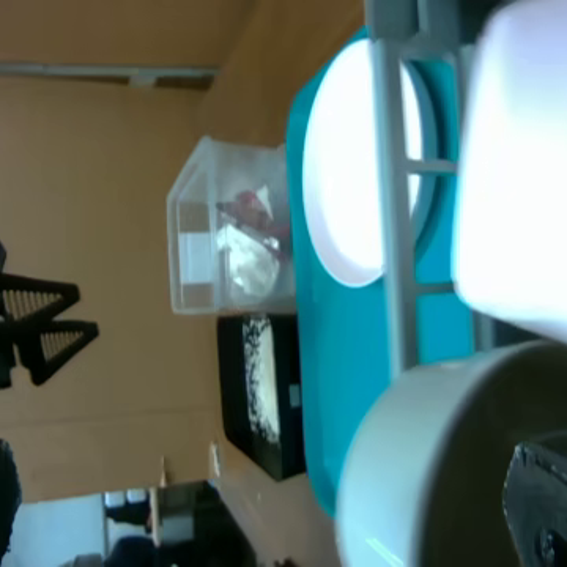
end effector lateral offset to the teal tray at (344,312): right by 7.3cm
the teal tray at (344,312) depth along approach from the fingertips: 33.5cm
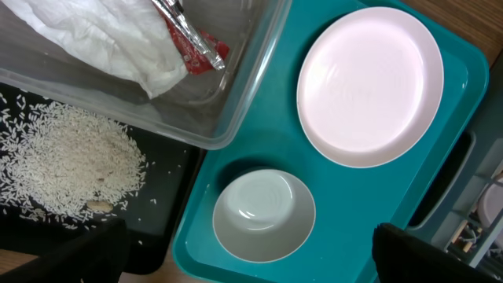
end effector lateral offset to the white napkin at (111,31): left by 13.2cm
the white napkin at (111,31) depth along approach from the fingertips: 18.6cm
